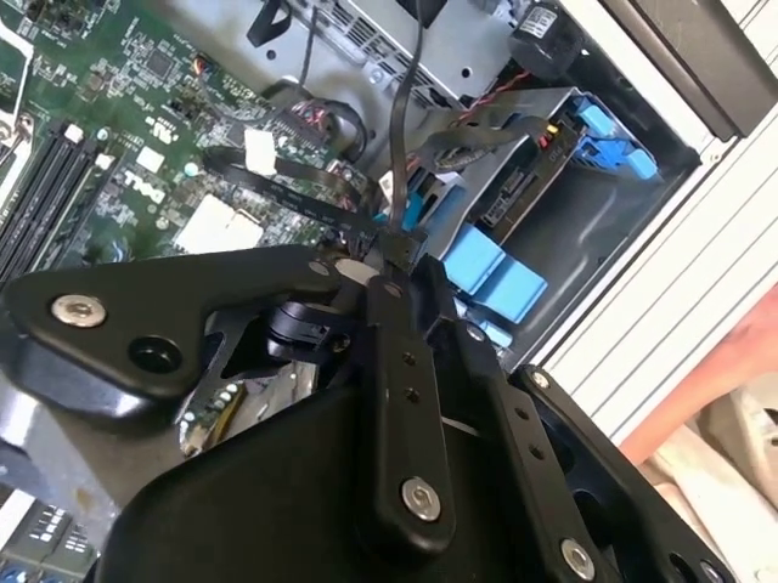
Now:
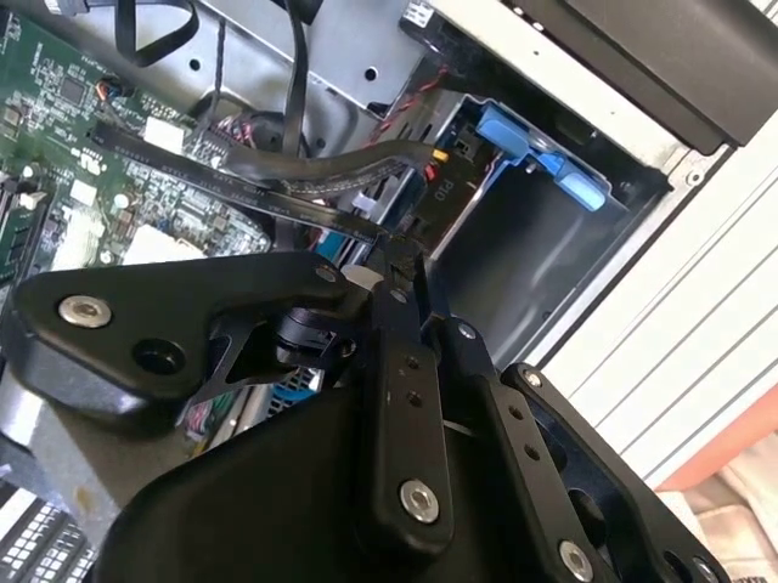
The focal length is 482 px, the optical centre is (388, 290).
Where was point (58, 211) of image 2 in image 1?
[121, 176]
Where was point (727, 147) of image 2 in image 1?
[736, 138]
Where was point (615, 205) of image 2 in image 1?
[656, 177]
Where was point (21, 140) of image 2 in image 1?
[97, 104]
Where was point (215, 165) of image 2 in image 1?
[281, 144]
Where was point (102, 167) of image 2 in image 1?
[174, 137]
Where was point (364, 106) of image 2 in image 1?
[457, 97]
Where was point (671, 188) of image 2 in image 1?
[700, 163]
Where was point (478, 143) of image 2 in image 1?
[571, 125]
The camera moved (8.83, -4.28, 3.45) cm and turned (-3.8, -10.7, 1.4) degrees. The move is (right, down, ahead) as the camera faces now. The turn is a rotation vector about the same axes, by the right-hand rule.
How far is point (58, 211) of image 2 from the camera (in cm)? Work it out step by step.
In image 1: (121, 176)
Lens distortion: small
Without the rotation = (121, 176) rotated by (3.8, 10.7, -1.4) degrees = (223, 157)
Parallax in x = 223 - 58 = 165 px
Pixels from centre = 223 - 388 = -165 px
Depth = (focal length * move right - pixels from centre * move ahead) / parallax = (482 * 8.83 - (-165) * 3.45) / 165 = (4256.06 - (-569.25)) / 165 = 4825.31 / 165 = 29.2 cm
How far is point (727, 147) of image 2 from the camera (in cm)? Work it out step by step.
In image 1: (736, 138)
Lens distortion: small
Without the rotation = (736, 138) rotated by (3.8, 10.7, -1.4) degrees = (904, 59)
Parallax in x = 904 - 727 = 177 px
Pixels from centre = 904 - 388 = 516 px
Depth = (focal length * move right - pixels from centre * move ahead) / parallax = (482 * 8.83 - 516 * 3.45) / 177 = (4256.06 - 1780.2) / 177 = 2475.86 / 177 = 14.0 cm
